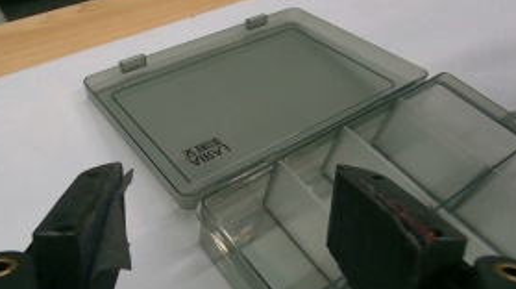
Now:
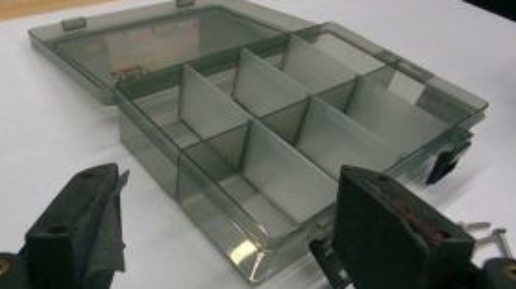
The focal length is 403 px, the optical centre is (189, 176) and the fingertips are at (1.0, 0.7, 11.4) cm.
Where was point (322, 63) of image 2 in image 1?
[437, 142]
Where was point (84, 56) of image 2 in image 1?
[148, 116]
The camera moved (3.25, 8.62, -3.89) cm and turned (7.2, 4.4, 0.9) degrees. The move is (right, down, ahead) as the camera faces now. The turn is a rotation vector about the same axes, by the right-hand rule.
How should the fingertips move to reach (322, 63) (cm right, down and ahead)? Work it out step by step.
Same point in image 1: (437, 142)
Lens distortion: small
With the camera's turn undone = (437, 142) rotated by (-7.2, -4.4, -0.9) degrees = (395, 190)
Disparity in y = 190 - 63 = 127 px
Pixels from centre = 190 - 176 = 14 px
Depth = (focal length * move down - pixels from centre * move ahead) / disparity = (403 * 8.62 - 14 * (-3.89)) / 127 = (3473.86 - (-54.46)) / 127 = 3528.32 / 127 = 27.8 cm
Right of the camera = (x - centre x) * depth / focal length = (322 - 189) * 27.8 / 403 = 9.2 cm
Down from the camera = (y - centre y) * depth / focal length = (63 - 176) * 27.8 / 403 = -7.8 cm
Offset = (right, down, depth) - fingertips = (9.2, -7.8, 27.8) - (1.0, 0.7, 11.4) = (8.2, -8.5, 16.4) cm
Between the fingers? no
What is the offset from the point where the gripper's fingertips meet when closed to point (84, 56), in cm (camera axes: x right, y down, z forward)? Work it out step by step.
Same point in image 1: (148, 116)
Lens distortion: small
With the camera's turn undone = (148, 116) rotated by (-7.2, -4.4, -0.9) degrees = (116, 168)
Disparity in y = 168 - 56 = 112 px
Pixels from centre = 168 - 176 = -8 px
Depth = (focal length * move down - pixels from centre * move ahead) / disparity = (403 * 8.62 - (-8) * (-3.89)) / 112 = (3473.86 - 31.12) / 112 = 3442.74 / 112 = 30.7 cm
Right of the camera = (x - centre x) * depth / focal length = (84 - 189) * 30.7 / 403 = -8.0 cm
Down from the camera = (y - centre y) * depth / focal length = (56 - 176) * 30.7 / 403 = -9.1 cm
Offset = (right, down, depth) - fingertips = (-8.0, -9.1, 30.7) - (1.0, 0.7, 11.4) = (-9.0, -9.8, 19.3) cm
Between the fingers? no
